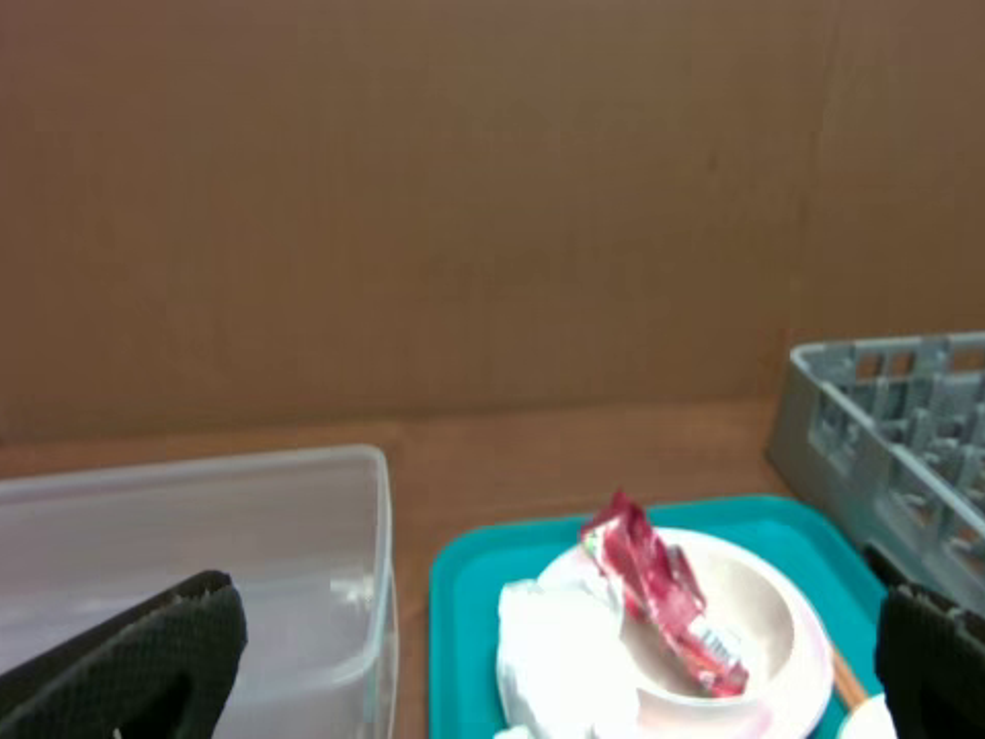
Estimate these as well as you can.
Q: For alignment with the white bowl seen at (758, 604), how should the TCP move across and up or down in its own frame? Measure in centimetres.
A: right 12.2 centimetres; down 24.0 centimetres
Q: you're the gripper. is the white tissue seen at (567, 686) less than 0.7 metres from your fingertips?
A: yes
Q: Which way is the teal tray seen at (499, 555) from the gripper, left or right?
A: left
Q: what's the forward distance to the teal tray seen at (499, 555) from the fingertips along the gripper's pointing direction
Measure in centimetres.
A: ~31.5 centimetres
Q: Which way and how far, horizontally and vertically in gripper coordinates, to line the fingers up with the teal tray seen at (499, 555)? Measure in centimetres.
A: left 4.7 centimetres; down 26.9 centimetres
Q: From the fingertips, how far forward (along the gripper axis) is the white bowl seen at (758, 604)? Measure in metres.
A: ~0.237 metres
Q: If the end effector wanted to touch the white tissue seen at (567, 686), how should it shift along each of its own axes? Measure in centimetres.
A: right 0.3 centimetres; down 22.1 centimetres; forward 16.3 centimetres
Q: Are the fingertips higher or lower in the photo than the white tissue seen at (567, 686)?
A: higher
